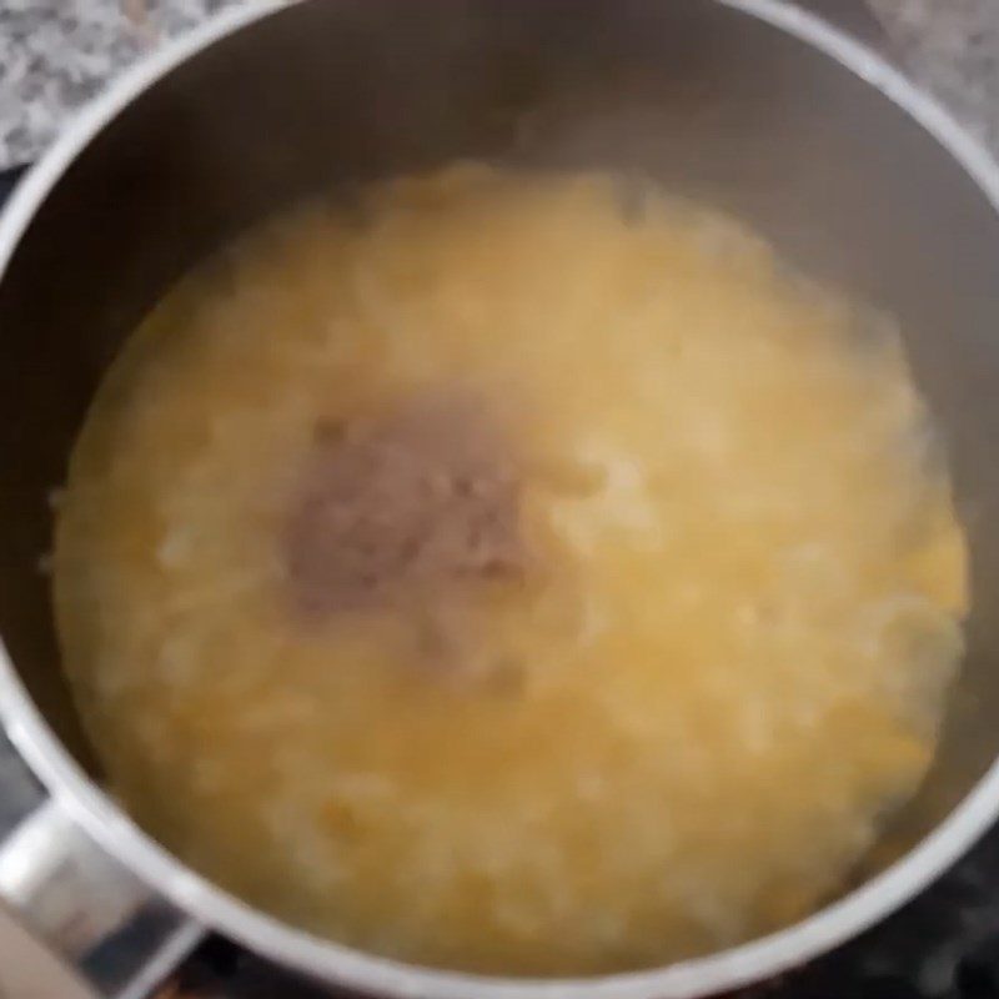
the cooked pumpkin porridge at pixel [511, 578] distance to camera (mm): 390
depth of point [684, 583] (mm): 390
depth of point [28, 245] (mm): 356
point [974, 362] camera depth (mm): 395
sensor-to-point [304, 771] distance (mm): 367
